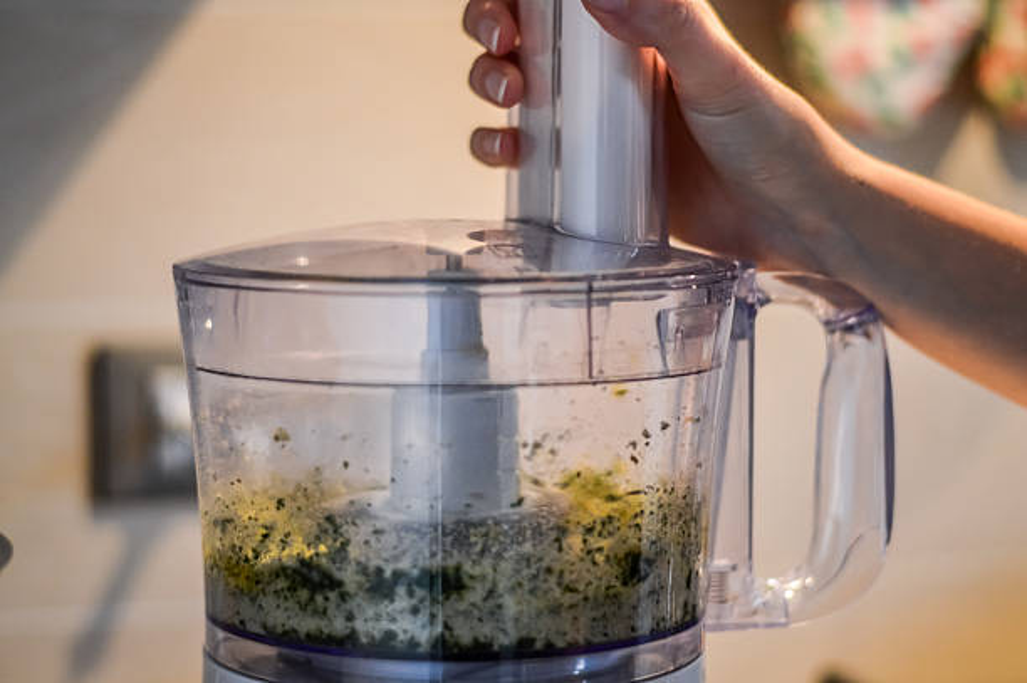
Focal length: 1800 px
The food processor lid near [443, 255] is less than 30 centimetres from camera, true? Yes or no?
No.
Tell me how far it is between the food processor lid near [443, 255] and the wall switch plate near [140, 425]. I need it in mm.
378 millimetres.
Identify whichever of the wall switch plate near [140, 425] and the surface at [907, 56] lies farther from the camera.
The surface at [907, 56].
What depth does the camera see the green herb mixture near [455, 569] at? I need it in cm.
57.7 centimetres.
